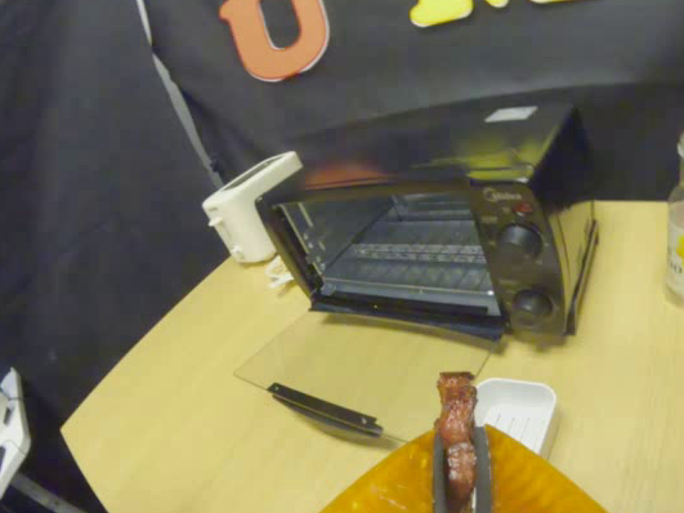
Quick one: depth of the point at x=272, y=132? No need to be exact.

891 millimeters

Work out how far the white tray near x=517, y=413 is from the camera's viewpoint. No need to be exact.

305 millimeters

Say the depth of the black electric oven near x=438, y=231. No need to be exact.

574 millimeters

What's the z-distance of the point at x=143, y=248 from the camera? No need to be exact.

1128 millimeters

